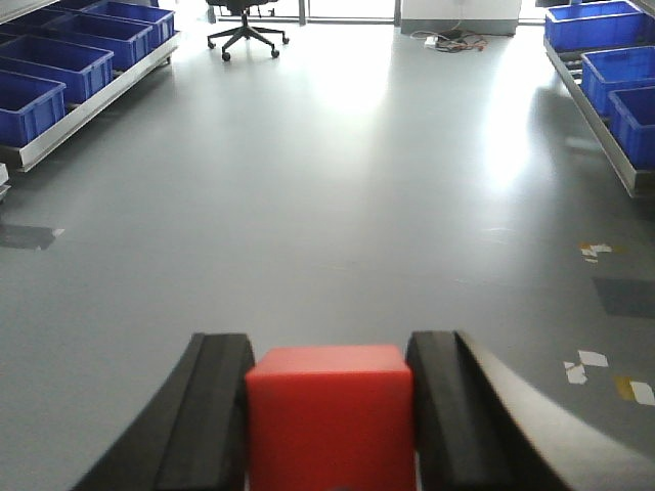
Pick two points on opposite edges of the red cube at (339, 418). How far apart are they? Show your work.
Physical span ≈ 3.1 cm
Opposite edges: (249, 418), (411, 418)
Span in the image = 411 - 249 = 162 px
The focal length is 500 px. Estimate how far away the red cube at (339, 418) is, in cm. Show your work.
Distance = focal length * physical span / span in the image = 500 * 3.1 / 162 = 9.6 cm
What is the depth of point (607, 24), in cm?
285.2
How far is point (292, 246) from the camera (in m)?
1.840
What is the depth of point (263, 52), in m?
3.792
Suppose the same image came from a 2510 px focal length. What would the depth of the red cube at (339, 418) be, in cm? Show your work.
Distance = focal length * physical span / span in the image = 2510 * 3.1 / 162 = 48.0 cm
